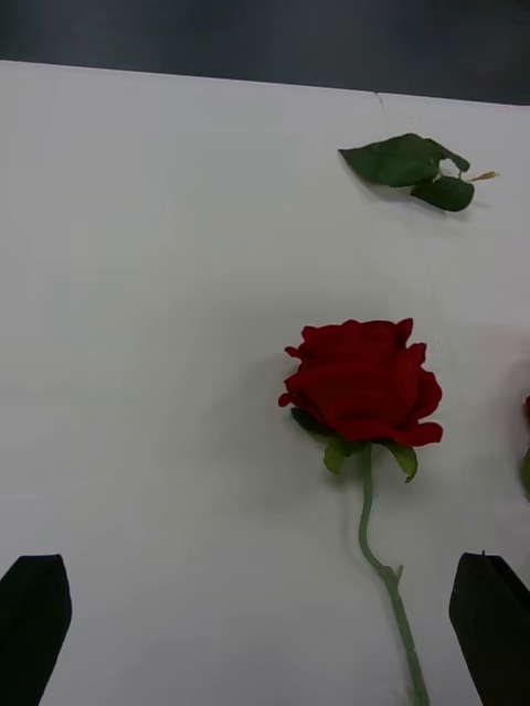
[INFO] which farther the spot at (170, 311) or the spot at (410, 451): The spot at (170, 311).
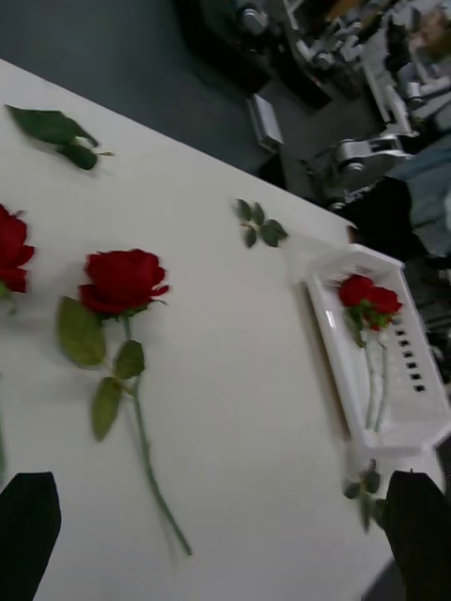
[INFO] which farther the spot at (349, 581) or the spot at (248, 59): The spot at (248, 59).
